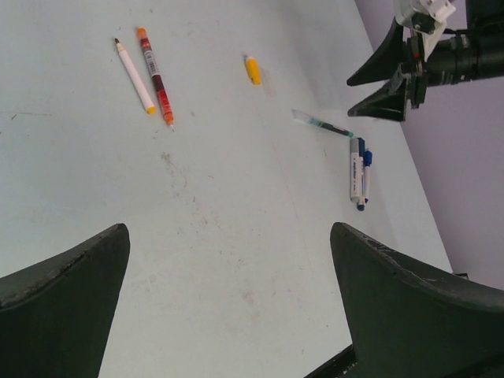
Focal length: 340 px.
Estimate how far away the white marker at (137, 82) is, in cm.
36.5
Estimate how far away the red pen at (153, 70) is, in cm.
38.6
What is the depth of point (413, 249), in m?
0.628
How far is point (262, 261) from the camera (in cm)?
39.3
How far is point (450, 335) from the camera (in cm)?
6.7
